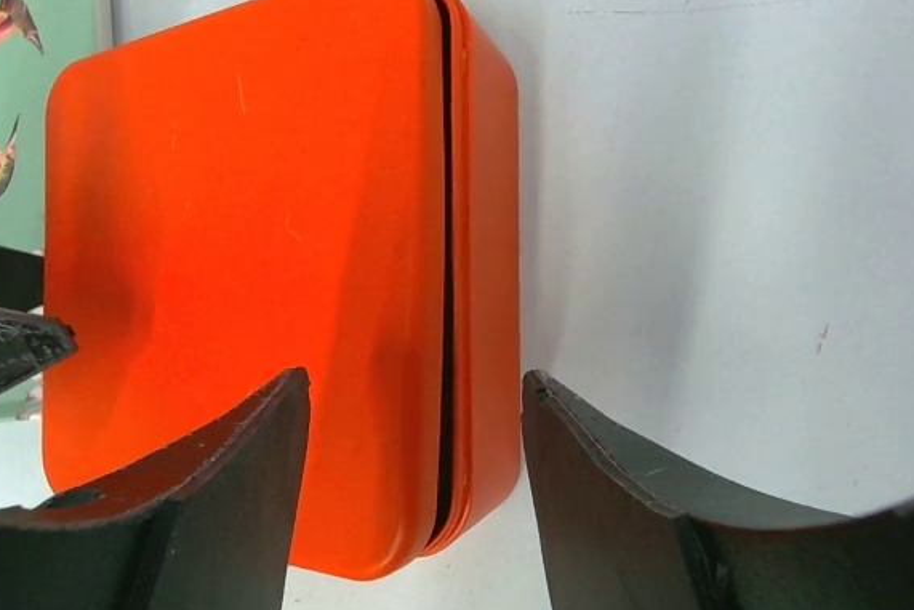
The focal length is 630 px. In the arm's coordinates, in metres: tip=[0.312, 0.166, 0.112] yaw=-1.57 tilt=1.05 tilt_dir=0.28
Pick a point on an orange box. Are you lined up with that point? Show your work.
Orange box: at (280, 180)
Where the gripper would land, going straight down: (481, 379)
Offset right in the picture ≈ -0.058 m
Offset up in the picture ≈ 0.064 m
Picture right, in the arm's axes = (cos(yaw), sin(yaw)) = (cos(-1.57), sin(-1.57)) = (0.001, -1.000)
Picture up, in the arm's axes = (-sin(yaw), cos(yaw)) = (1.000, 0.001)
Move = offset right × picture right + offset up × picture up = -0.058 × (0.001, -1.000) + 0.064 × (1.000, 0.001) = (0.064, 0.058) m
Target = tip + move = (0.312, 0.166) + (0.064, 0.058) = (0.376, 0.224) m
Distance to move = √(0.064² + 0.058²) = 0.086 m
Lined up (within 0.02 m)? 0.086 ≥ 0.02, so no
